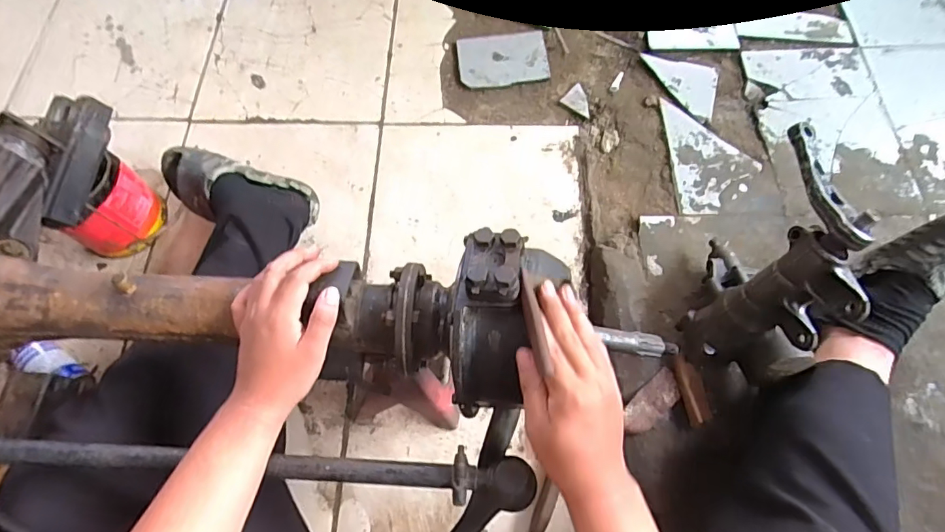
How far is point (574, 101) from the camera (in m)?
1.01
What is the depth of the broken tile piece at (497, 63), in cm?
105.2
